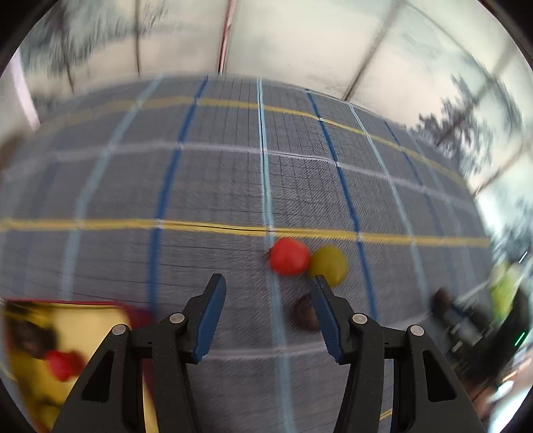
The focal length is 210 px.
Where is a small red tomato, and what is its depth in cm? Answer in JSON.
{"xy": [289, 257], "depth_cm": 16.0}
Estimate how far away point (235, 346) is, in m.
0.142
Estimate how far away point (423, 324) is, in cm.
18.4
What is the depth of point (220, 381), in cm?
12.5
